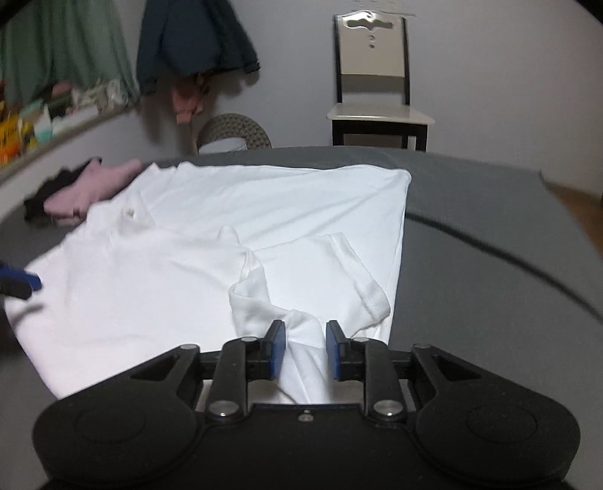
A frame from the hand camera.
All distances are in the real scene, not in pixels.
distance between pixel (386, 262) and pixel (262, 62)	60 in
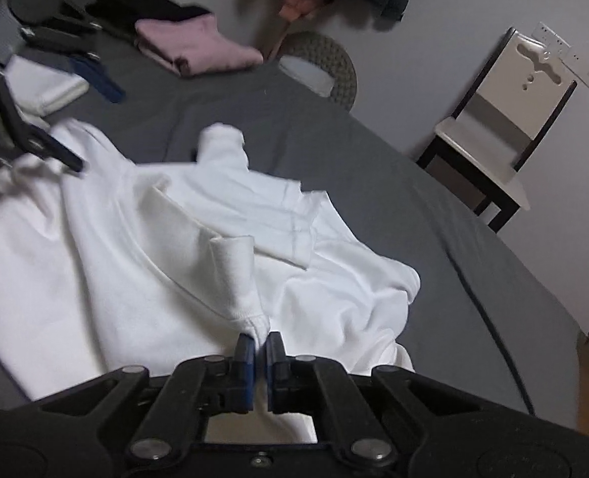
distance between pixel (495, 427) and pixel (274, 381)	2 in
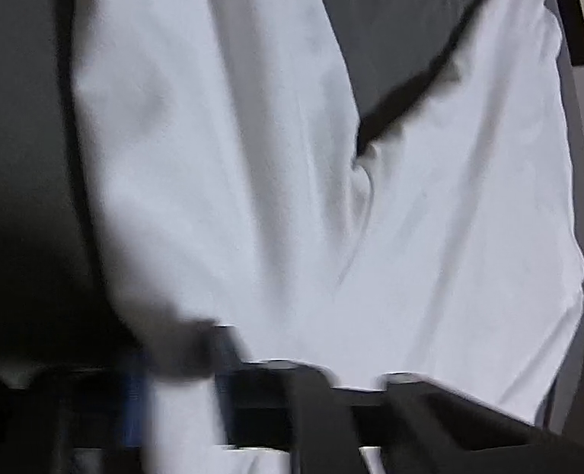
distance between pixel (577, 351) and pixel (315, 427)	32 in
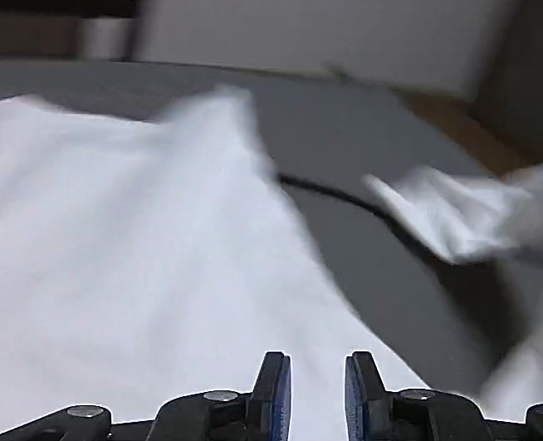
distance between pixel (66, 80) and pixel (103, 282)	11 in
